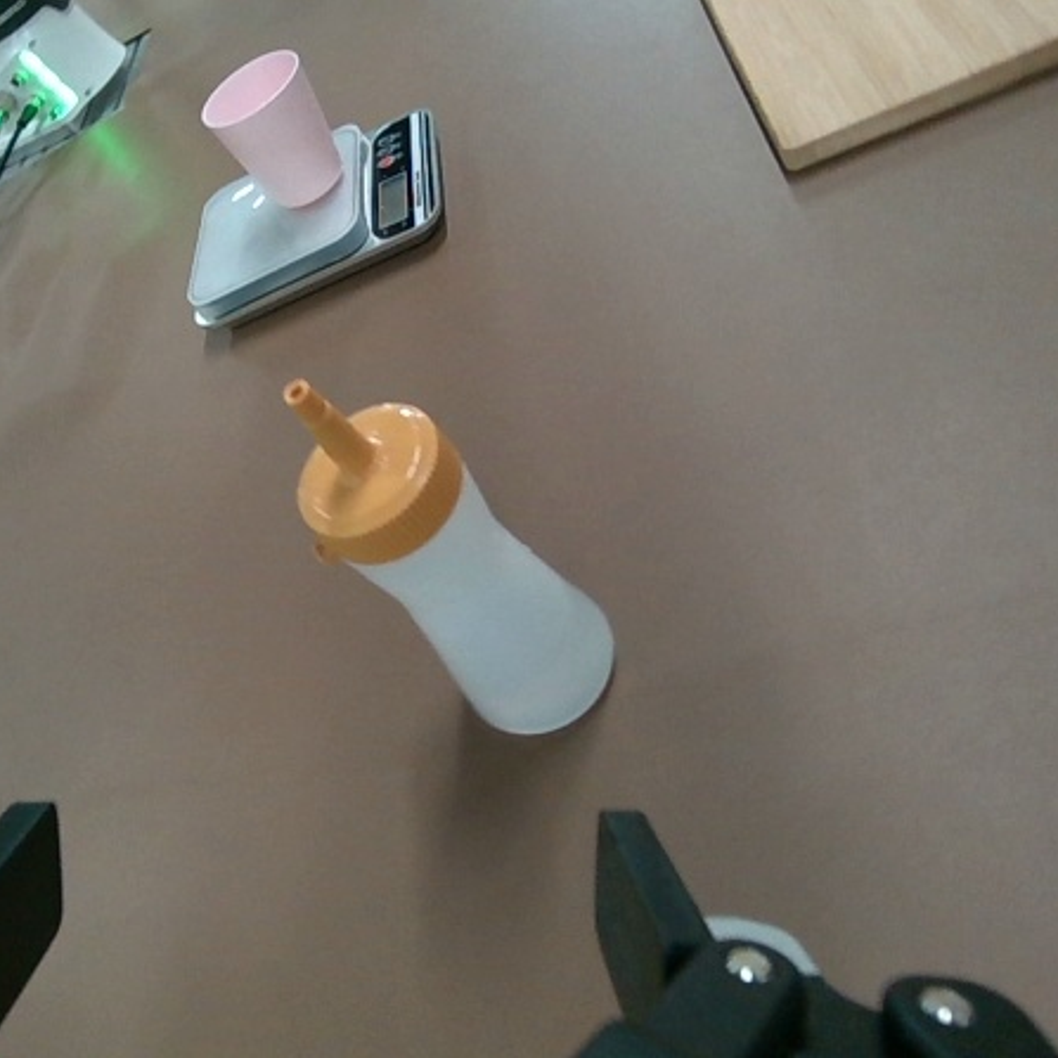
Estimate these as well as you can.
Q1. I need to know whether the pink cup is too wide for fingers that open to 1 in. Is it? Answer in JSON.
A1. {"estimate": true}

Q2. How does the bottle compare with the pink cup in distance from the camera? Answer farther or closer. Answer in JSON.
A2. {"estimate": "closer"}

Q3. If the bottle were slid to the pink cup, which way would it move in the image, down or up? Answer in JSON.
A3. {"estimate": "up"}

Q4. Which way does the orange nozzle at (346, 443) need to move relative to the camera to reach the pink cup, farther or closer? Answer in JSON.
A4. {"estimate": "farther"}

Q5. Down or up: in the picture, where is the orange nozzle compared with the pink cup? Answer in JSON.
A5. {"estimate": "down"}

